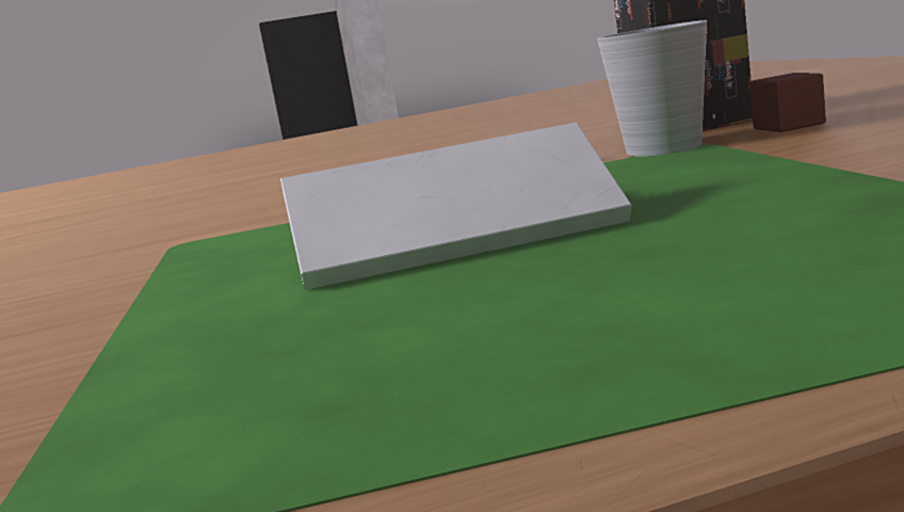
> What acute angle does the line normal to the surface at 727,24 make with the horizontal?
0 degrees
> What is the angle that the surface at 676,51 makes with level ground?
82 degrees
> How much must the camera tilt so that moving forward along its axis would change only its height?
76 degrees
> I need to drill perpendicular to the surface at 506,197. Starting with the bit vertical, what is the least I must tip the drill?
30 degrees
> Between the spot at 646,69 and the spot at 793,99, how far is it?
4.4 inches
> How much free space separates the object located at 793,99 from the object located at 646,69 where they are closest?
1.7 inches
